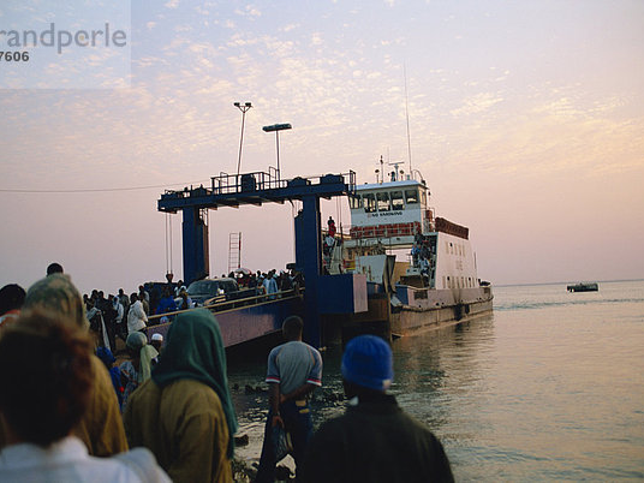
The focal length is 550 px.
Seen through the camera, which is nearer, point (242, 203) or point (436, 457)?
point (436, 457)

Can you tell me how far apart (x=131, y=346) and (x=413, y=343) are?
20.2m

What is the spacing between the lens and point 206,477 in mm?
2514

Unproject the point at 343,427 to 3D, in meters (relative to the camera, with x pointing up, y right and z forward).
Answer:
(-0.77, 0.09, 2.28)

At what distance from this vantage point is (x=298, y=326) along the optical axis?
19.0 ft

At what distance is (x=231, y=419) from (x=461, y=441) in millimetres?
7749

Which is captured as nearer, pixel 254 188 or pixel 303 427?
pixel 303 427

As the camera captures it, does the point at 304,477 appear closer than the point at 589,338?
Yes

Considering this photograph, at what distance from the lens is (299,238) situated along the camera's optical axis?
20.8 metres

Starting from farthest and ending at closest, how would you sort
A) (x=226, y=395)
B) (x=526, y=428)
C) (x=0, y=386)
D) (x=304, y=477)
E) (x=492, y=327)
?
(x=492, y=327)
(x=526, y=428)
(x=226, y=395)
(x=304, y=477)
(x=0, y=386)

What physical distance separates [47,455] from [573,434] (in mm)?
10525

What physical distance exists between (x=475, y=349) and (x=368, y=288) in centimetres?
530

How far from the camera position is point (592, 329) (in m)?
32.4

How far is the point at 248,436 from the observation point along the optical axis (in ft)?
31.4

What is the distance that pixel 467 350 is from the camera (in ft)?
76.6

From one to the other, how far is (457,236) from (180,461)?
3681cm

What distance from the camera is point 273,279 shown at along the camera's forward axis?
2012 cm

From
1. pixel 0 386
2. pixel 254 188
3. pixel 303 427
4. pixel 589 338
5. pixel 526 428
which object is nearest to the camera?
pixel 0 386

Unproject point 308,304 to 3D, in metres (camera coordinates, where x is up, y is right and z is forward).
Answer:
(-2.28, -0.50, 19.84)

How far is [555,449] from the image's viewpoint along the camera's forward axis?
9.17 m

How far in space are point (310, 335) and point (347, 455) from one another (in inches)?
697

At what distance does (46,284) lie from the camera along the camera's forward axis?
2.64m

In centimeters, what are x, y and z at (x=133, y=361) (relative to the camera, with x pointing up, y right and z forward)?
(-142, -223, 646)
